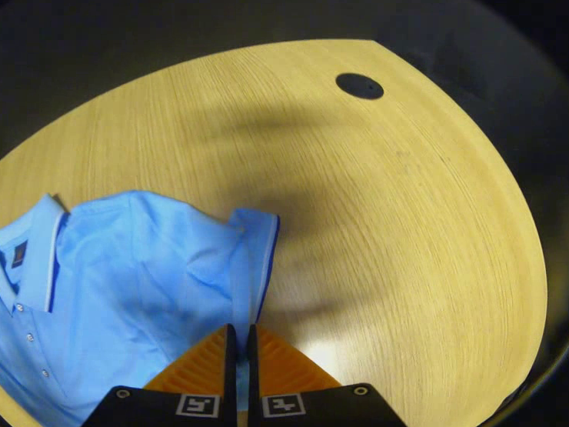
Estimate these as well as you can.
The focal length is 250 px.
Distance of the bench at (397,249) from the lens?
roughly 6.4 inches
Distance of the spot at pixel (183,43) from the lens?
roughly 8.1 inches
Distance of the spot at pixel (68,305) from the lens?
roughly 5.1 inches
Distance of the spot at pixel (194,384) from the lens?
roughly 2.7 inches
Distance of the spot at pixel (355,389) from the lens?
roughly 2.5 inches
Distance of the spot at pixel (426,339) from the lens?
roughly 5.5 inches
